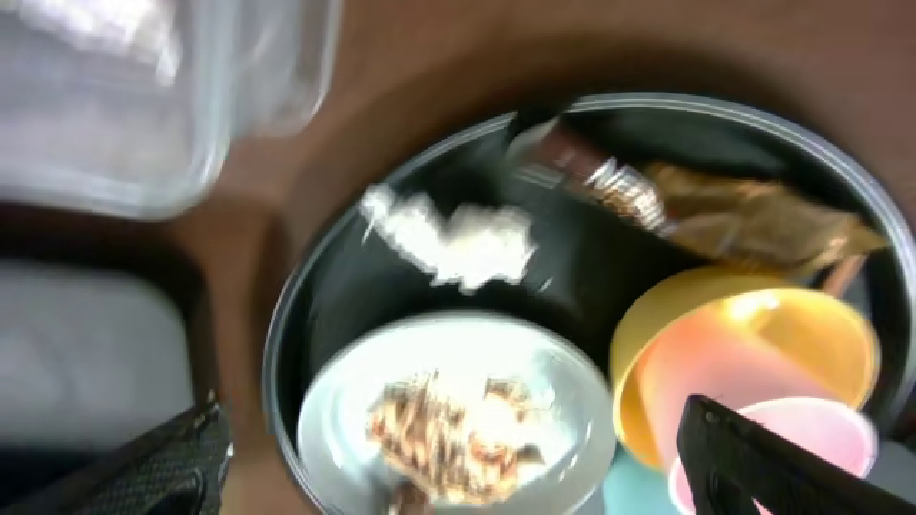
Operator question: is the brown wrapper at (717, 208) to the gripper's left in this view?
A. No B. Yes
A. No
How far are the fingers' ends from the grey bowl at (458, 421)?
A. 54 inches B. 28 inches C. 14 inches D. 7 inches
D. 7 inches
Are the gripper fingertips closer than 2.1 inches to the crumpled white tissue at (458, 245)?
A. Yes B. No
B. No
How far should I advance the hand so its fingertips are level with the brown wrapper at (717, 208)?
A. 3 inches B. 5 inches
B. 5 inches
